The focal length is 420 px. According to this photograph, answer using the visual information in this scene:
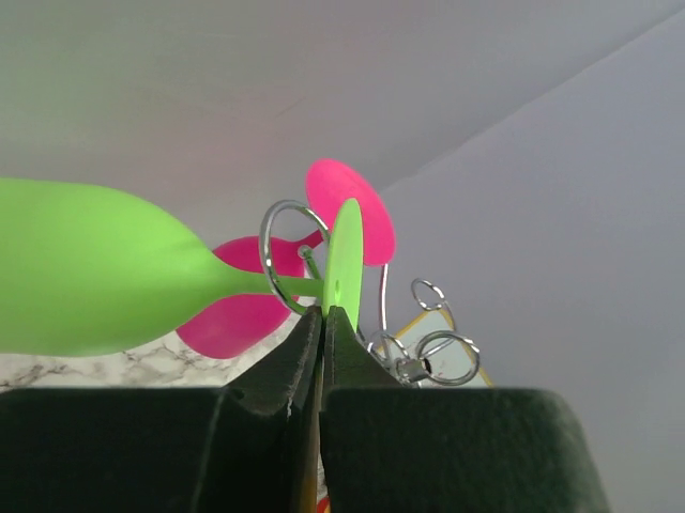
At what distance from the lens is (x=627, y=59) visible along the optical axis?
2.145 ft

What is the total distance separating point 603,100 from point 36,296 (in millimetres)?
796

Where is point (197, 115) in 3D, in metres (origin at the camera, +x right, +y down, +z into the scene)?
(-0.095, -0.093, 0.267)

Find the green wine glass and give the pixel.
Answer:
(96,280)

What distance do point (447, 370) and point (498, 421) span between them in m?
0.689

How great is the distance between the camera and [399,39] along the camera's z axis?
289mm

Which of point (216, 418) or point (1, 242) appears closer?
point (216, 418)

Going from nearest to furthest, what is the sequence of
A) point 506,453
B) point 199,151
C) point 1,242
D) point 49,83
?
point 506,453, point 1,242, point 49,83, point 199,151

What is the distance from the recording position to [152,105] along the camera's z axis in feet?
0.778

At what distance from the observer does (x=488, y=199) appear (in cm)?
76.3

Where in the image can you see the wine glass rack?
(264, 246)

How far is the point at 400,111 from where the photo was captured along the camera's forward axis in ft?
1.428

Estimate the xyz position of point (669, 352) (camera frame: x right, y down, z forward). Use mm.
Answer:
(527, 148, 676)

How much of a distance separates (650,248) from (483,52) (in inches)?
19.40

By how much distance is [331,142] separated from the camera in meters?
0.427

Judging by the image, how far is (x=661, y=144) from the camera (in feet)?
2.133

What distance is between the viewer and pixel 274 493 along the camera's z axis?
5.8cm

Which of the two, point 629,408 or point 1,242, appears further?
point 629,408

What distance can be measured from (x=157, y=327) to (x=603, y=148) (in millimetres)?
753
